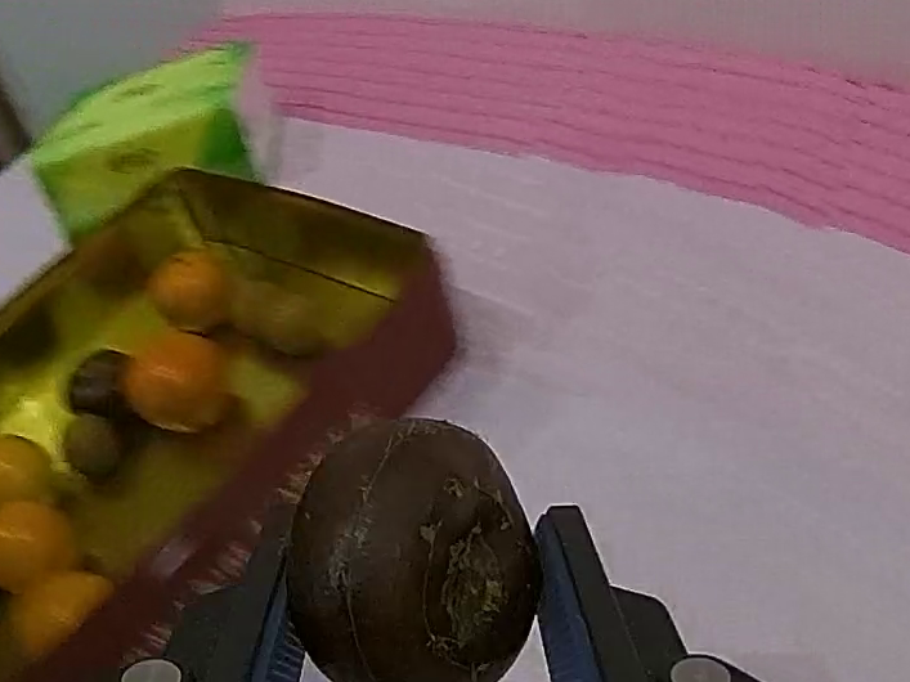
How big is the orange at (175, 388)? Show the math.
Physical size ≈ 3.9 cm
Opposite edges: (175, 331), (175, 430)
Apparent size = 430 − 331 = 99 px
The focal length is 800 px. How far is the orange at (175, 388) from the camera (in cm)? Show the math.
Depth = focal length × physical size / apparent size = 800 × 3.9 / 99 = 31.5 cm
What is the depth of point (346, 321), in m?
0.337
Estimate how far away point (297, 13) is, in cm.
64.9
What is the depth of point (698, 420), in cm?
26.3
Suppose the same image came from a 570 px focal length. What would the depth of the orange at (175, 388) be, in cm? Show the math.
Depth = focal length × physical size / apparent size = 570 × 3.9 / 99 = 22.5 cm
